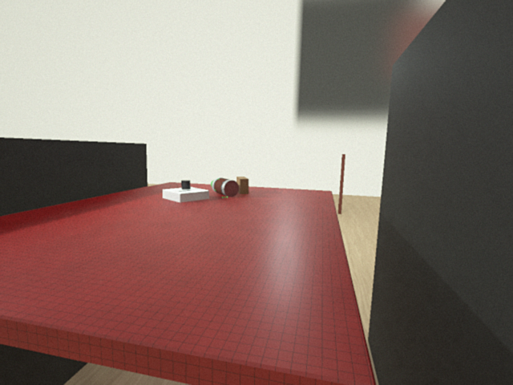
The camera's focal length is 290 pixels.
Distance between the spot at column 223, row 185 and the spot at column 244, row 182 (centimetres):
10.5
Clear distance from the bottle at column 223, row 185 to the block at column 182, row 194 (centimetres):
4.9
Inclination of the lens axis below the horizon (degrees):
8
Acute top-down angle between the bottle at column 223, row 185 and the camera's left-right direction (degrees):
57
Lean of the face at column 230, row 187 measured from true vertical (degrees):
0
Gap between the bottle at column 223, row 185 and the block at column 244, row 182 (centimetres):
3.0
